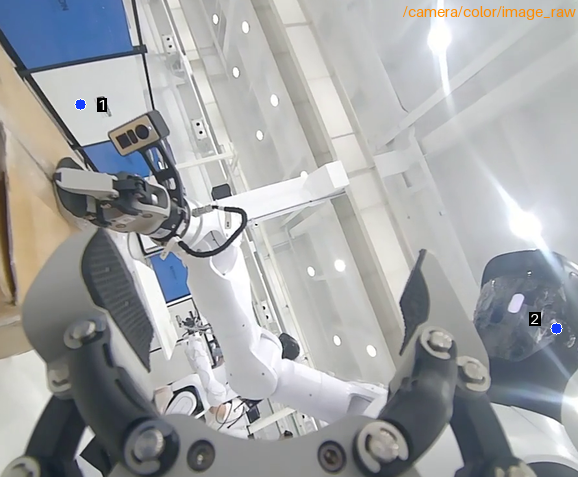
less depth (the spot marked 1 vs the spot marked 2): spot marked 2
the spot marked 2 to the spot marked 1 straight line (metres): 3.9
